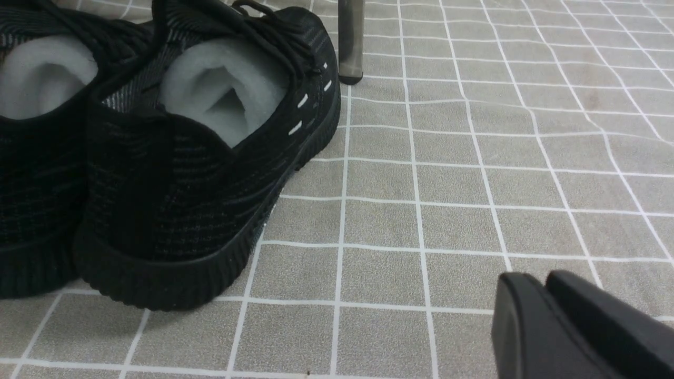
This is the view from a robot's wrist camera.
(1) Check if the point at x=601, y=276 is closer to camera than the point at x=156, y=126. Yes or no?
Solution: No
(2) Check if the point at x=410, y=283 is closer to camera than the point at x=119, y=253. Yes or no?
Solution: No
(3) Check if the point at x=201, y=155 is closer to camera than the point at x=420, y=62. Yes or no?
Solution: Yes
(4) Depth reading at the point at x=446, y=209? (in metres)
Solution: 0.309
